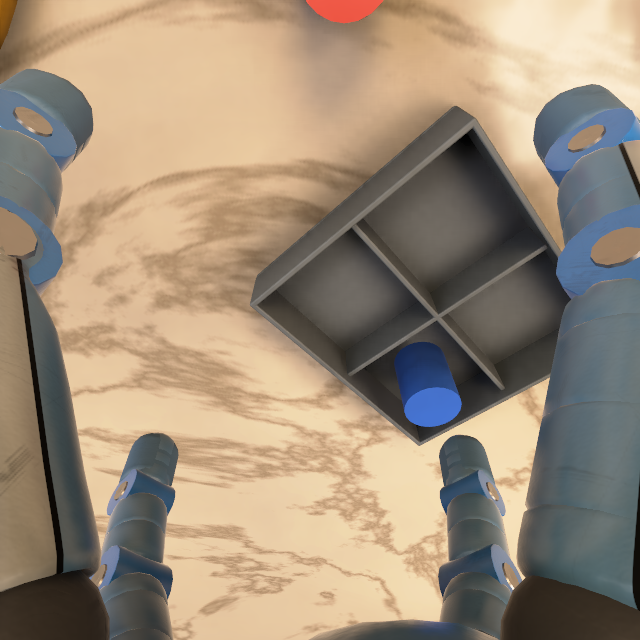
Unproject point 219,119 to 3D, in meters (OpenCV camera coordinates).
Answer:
(-0.046, -0.091, 0.196)

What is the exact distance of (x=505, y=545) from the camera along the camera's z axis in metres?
0.130

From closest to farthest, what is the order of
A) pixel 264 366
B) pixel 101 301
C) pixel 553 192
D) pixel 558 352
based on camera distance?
pixel 558 352, pixel 553 192, pixel 101 301, pixel 264 366

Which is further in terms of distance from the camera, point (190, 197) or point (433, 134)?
point (190, 197)

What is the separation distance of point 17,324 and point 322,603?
542 millimetres

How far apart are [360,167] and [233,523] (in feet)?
1.088

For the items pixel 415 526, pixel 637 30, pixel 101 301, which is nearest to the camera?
pixel 637 30

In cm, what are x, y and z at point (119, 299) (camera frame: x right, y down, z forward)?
(-11.7, -1.2, 25.2)

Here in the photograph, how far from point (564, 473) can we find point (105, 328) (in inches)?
10.56

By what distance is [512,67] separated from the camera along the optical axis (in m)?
0.185

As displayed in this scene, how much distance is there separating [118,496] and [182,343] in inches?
5.30

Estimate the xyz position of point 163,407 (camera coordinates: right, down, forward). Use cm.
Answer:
(-11.0, 6.2, 30.4)

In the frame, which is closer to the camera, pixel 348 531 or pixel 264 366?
pixel 264 366

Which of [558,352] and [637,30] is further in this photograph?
[637,30]

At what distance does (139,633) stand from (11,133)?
0.105 metres

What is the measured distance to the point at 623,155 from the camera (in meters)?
0.074

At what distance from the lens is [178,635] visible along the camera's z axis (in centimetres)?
54.0

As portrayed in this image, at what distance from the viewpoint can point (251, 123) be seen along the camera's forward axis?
19.7 centimetres

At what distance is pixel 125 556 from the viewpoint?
118 mm

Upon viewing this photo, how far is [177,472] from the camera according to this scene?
1.140ft

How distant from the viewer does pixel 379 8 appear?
6.79 inches

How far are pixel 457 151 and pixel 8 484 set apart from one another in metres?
0.208

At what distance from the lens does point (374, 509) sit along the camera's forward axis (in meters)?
0.379
